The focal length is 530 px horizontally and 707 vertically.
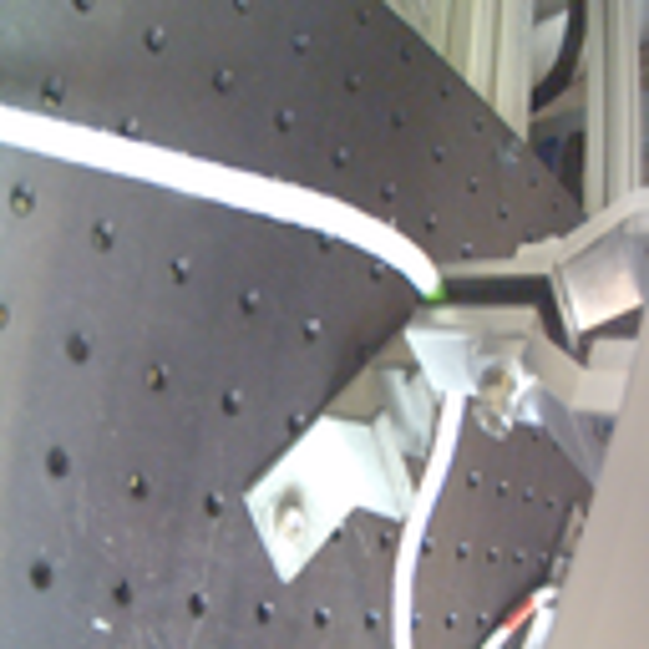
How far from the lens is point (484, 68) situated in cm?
27.3

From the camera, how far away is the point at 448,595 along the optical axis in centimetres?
22.2

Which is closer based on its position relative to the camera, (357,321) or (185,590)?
(185,590)

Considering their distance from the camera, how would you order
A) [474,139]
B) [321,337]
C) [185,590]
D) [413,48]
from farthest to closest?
1. [474,139]
2. [413,48]
3. [321,337]
4. [185,590]

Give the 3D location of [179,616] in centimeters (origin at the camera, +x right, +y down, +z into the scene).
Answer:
(-4.3, 6.8, 15.2)

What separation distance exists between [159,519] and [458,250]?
152mm

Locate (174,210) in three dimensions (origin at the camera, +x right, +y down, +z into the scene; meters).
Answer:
(-0.044, -0.026, 0.155)

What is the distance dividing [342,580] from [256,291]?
3.38 inches

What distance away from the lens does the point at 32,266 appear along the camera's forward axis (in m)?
0.131

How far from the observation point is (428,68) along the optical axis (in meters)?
0.223

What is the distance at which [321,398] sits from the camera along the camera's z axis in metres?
0.185

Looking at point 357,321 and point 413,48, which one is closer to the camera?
point 357,321

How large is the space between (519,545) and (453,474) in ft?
0.217

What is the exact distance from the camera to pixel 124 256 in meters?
0.146

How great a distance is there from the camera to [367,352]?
199 mm

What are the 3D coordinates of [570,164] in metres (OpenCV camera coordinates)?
(0.253, -0.120, 0.490)

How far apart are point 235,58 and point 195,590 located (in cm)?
13.0

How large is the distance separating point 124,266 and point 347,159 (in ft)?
0.292

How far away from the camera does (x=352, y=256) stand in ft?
0.638

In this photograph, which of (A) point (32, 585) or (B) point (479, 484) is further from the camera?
(B) point (479, 484)

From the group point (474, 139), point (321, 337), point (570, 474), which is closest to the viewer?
point (321, 337)

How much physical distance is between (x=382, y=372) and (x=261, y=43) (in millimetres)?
98

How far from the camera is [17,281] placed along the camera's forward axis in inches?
5.06
